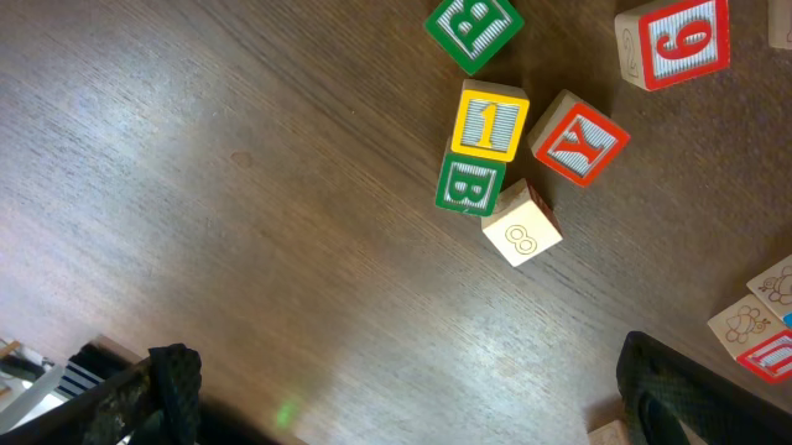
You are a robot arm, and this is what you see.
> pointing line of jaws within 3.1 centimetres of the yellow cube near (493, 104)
No
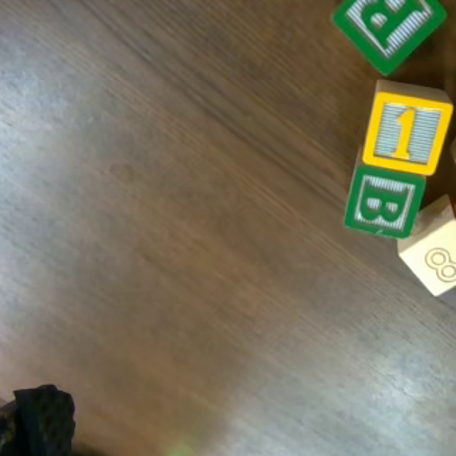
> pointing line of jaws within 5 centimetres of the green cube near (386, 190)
Yes
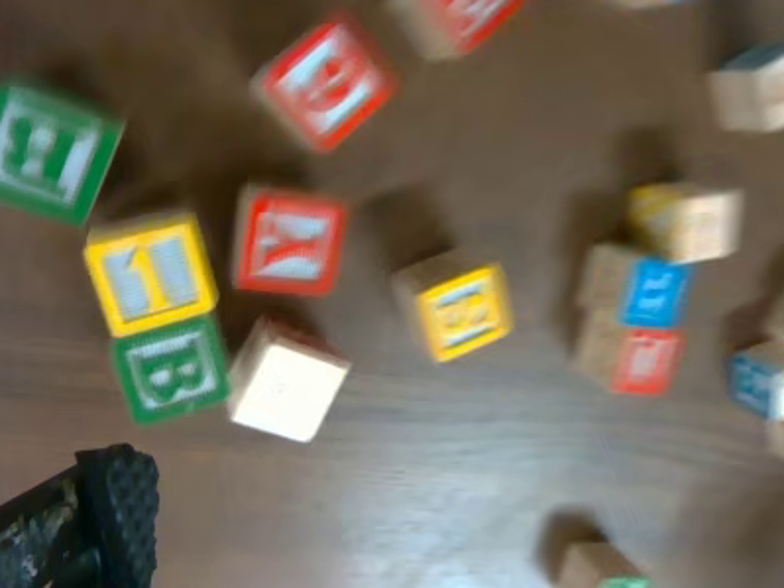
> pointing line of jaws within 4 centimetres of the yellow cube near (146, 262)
No
